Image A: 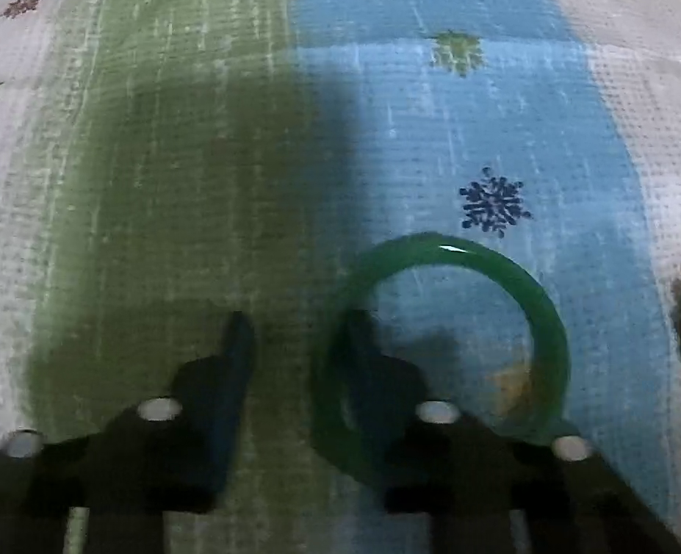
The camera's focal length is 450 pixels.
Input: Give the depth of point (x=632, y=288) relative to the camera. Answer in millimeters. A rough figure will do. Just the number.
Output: 126
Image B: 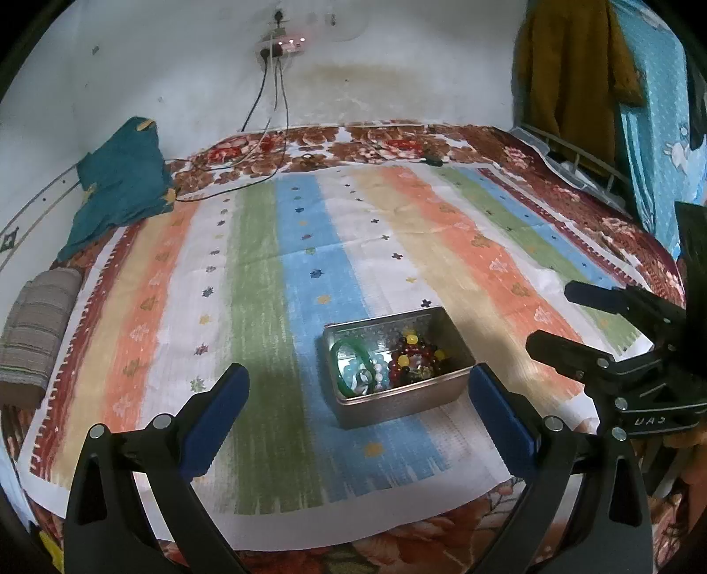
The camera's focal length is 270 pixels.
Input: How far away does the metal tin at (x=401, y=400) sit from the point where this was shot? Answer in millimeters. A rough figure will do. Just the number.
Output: 238
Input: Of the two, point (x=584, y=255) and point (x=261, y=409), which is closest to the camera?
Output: point (x=261, y=409)
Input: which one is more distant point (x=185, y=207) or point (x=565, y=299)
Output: point (x=185, y=207)
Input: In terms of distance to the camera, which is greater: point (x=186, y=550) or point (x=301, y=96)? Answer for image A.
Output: point (x=301, y=96)
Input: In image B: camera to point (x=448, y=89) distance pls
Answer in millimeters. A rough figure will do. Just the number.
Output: 924
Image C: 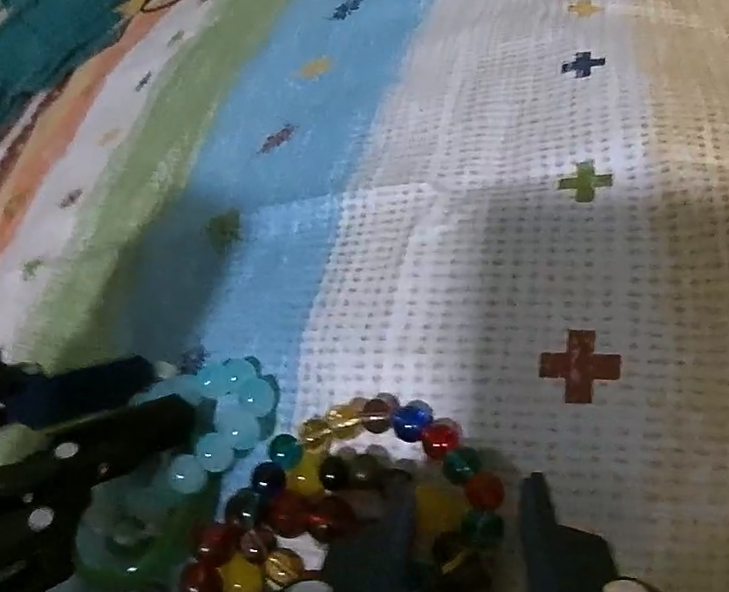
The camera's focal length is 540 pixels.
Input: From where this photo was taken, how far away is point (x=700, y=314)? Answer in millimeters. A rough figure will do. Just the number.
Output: 113
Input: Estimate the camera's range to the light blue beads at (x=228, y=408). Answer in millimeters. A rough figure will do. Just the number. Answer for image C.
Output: 163
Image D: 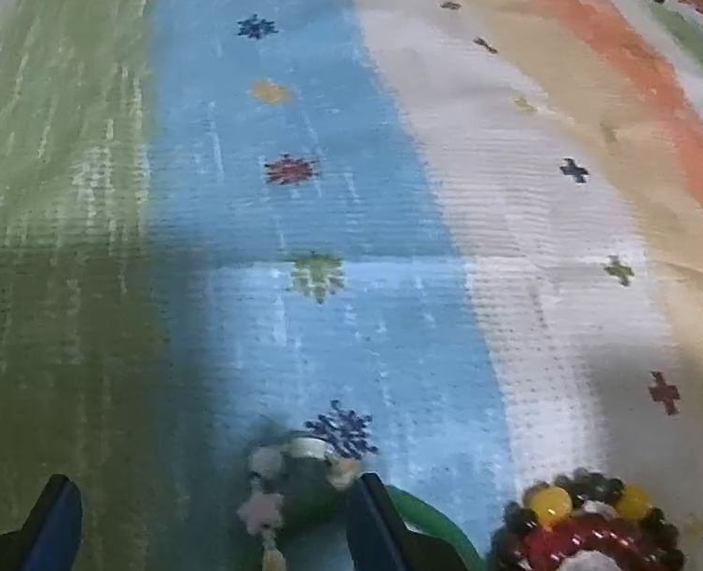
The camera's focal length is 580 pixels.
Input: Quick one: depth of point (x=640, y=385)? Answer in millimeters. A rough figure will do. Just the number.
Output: 212
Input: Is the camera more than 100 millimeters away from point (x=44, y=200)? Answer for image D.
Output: Yes.
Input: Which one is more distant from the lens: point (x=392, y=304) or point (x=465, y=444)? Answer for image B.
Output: point (x=392, y=304)
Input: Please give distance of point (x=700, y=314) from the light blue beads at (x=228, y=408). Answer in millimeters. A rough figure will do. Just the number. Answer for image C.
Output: 138
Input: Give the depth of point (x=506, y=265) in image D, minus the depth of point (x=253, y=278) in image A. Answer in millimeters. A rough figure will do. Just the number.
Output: 107
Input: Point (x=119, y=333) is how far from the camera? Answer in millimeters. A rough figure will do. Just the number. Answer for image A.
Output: 112
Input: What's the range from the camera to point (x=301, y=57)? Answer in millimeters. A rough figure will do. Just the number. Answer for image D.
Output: 283
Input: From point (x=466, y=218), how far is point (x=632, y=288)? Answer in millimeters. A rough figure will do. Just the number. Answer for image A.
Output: 63
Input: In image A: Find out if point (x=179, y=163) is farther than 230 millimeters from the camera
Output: No.
